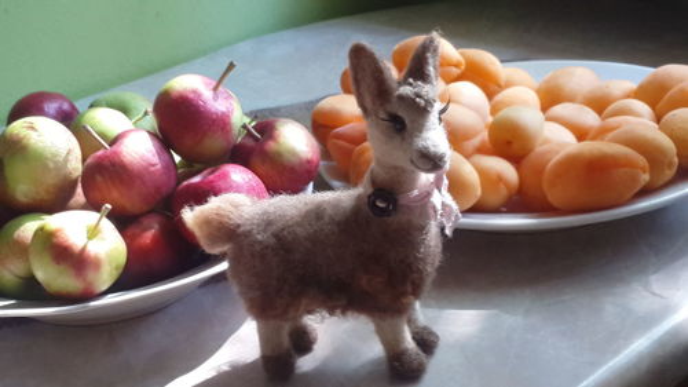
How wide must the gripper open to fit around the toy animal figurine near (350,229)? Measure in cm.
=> 11.7 centimetres.
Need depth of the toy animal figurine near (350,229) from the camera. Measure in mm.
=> 599 millimetres.
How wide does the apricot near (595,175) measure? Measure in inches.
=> 1.6 inches.
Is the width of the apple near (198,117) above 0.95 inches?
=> Yes.
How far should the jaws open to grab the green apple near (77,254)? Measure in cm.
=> 5.4 centimetres.
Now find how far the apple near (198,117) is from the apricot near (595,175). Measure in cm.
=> 24.3 centimetres.
